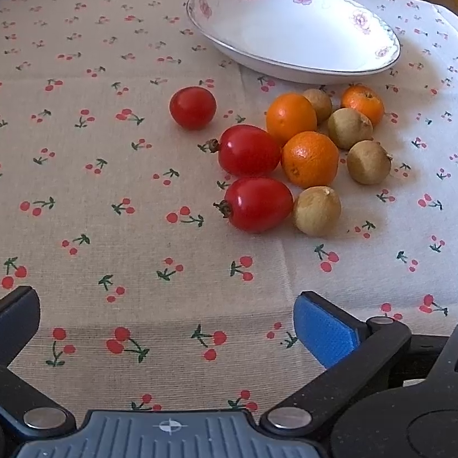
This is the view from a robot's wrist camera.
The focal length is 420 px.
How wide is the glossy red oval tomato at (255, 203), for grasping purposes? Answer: 33 mm.
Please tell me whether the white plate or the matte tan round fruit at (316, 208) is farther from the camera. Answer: The white plate.
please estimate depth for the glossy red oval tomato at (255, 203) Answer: 200 mm.
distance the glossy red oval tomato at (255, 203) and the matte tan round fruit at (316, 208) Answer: 32 mm.
